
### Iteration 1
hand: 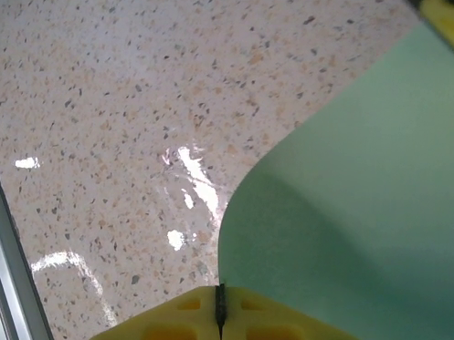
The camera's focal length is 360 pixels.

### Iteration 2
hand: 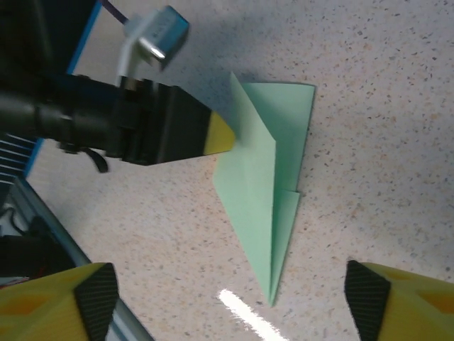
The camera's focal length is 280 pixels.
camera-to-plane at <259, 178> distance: 10.0 inches
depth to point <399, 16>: 8.7 inches
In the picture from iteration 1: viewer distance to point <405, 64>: 4.9 inches
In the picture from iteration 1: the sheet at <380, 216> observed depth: 5.0 inches
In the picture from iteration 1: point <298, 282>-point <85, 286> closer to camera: Point <298, 282>
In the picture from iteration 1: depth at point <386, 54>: 4.9 inches
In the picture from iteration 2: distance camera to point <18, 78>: 7.2 inches
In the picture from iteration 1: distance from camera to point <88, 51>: 7.4 inches
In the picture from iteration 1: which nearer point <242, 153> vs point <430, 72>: Point <430, 72>
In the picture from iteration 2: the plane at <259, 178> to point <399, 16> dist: 6.8 inches
